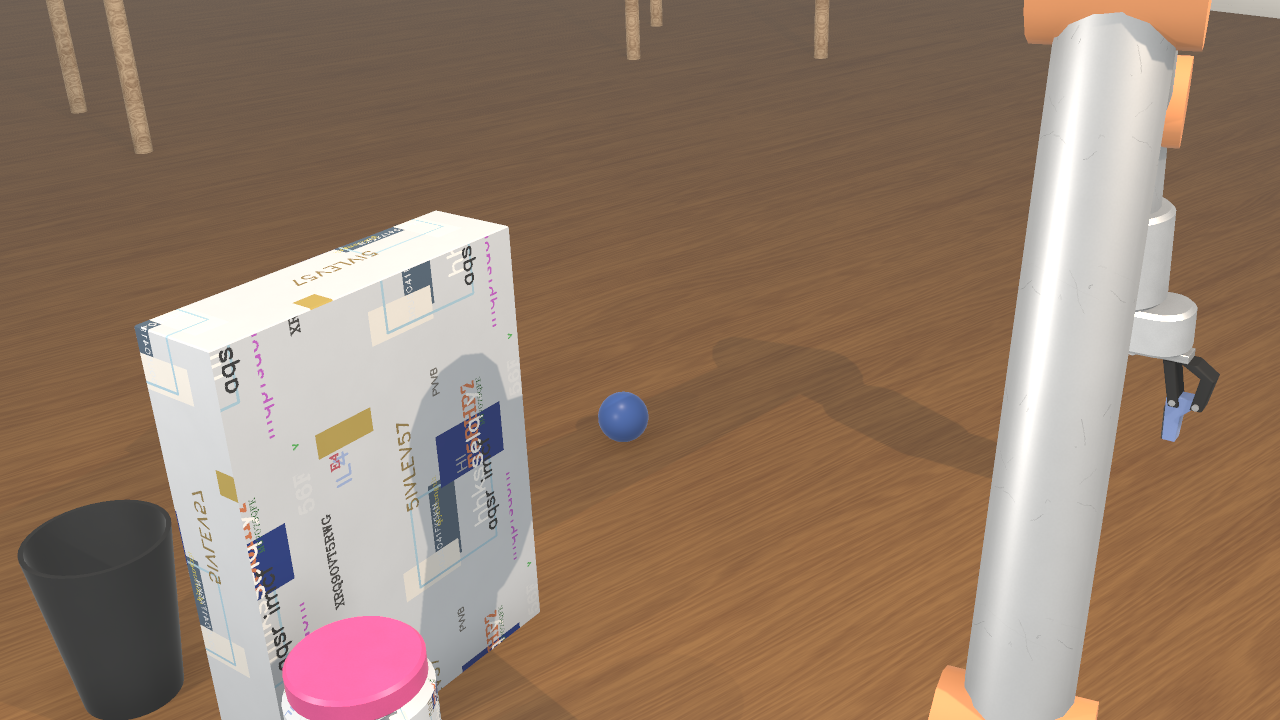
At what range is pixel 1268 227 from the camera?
1498 mm

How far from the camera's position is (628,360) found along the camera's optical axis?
47.74 inches

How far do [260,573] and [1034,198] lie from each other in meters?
0.417

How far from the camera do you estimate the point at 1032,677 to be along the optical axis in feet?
1.563

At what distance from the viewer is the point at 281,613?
2.139 feet

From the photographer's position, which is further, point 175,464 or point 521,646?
point 521,646

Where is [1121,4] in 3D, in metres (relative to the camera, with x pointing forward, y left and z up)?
(0.431, -0.167, 0.123)

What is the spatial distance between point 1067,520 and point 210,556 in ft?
1.405

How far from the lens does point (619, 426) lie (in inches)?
40.86

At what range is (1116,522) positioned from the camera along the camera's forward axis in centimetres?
92.3

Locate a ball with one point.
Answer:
[623,416]

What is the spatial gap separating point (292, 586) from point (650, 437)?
0.459 meters

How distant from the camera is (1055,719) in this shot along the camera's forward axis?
1.580ft

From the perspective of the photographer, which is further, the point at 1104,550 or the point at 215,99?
the point at 215,99

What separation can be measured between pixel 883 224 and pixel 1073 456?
1123 mm

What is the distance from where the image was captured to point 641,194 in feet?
5.588

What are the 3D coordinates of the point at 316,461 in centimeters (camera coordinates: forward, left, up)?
(64.8, 16.9, -5.3)

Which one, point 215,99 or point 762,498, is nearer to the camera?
point 762,498
